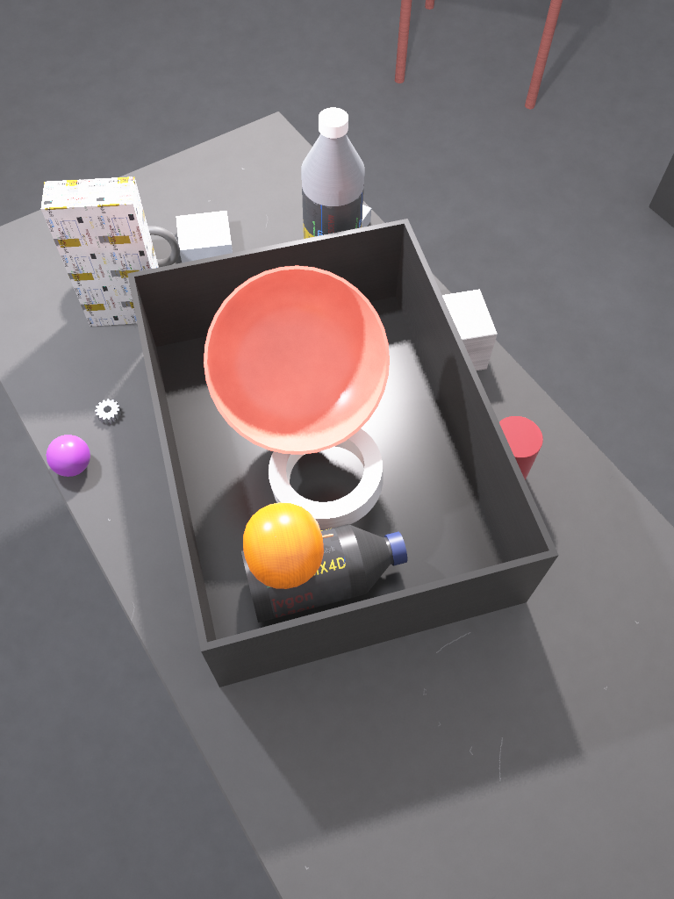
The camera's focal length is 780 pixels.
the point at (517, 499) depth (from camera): 69 cm
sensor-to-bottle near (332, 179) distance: 81 cm
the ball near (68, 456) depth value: 78 cm
